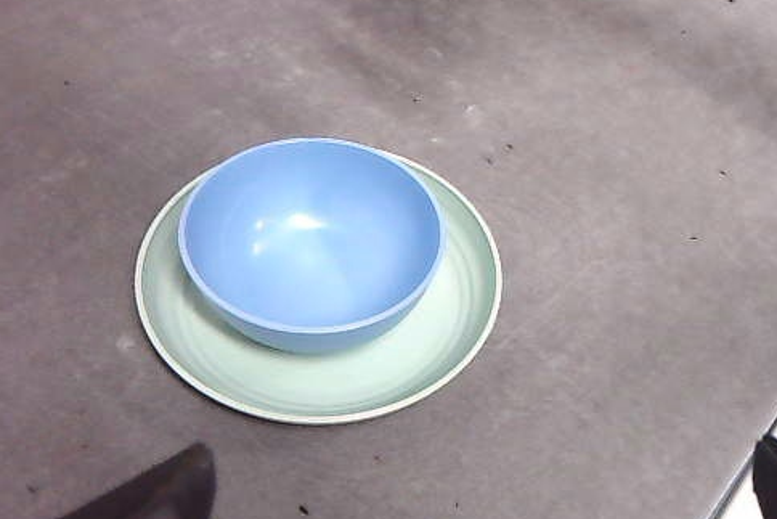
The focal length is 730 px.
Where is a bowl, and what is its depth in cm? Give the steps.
Pixel: (309, 243)
Edge pixels: (230, 158), (396, 324)
Apparent span = √((396 − 230)² + (324 − 158)²) = 235 px
True span ≈ 13.2 cm
Distance = focal length × true span / apparent span = 730 × 13.2 / 235 = 41.0 cm
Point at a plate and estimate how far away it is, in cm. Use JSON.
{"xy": [453, 307], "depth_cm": 43.1}
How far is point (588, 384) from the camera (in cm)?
42.2
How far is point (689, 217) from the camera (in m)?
0.523
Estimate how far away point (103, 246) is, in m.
0.427
